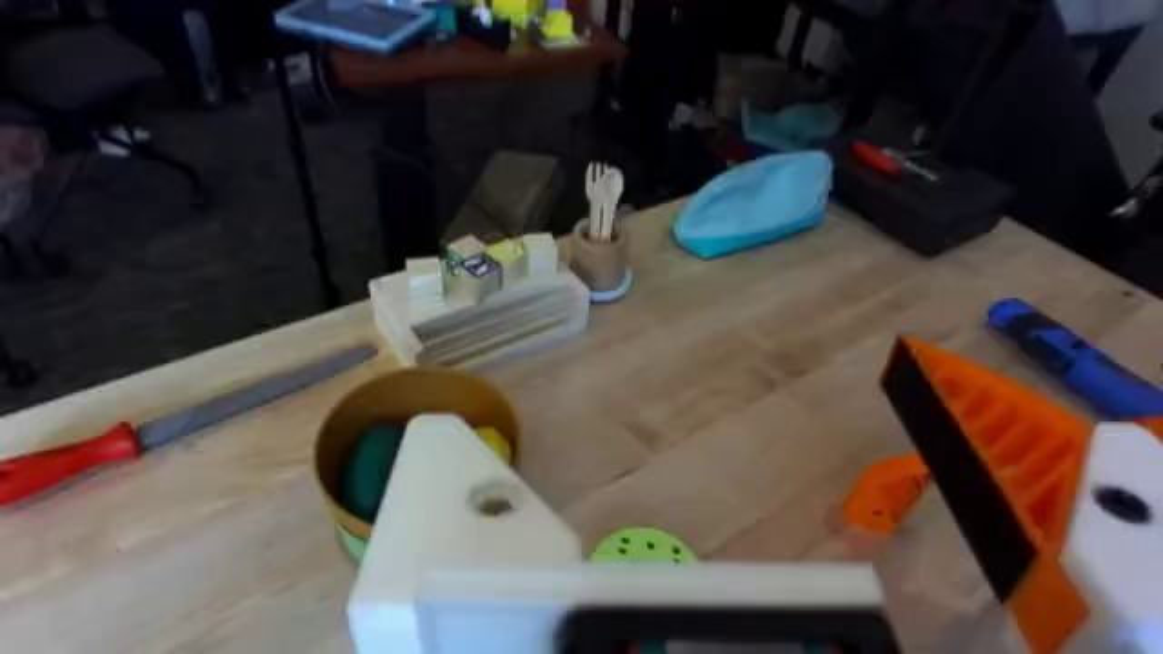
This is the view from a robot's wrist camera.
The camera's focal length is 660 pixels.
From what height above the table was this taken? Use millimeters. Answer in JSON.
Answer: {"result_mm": 459}
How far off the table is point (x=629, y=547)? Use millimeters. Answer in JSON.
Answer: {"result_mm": 18}
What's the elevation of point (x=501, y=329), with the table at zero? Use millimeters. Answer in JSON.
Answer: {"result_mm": 25}
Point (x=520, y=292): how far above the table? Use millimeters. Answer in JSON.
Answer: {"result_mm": 51}
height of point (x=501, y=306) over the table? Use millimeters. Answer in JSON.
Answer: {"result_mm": 46}
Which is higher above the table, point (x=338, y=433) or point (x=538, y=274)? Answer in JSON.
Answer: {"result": "point (x=338, y=433)"}
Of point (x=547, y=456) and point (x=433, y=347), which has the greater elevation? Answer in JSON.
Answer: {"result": "point (x=433, y=347)"}
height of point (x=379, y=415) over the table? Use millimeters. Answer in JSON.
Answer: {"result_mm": 69}
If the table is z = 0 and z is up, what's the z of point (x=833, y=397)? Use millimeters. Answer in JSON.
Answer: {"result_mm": 0}
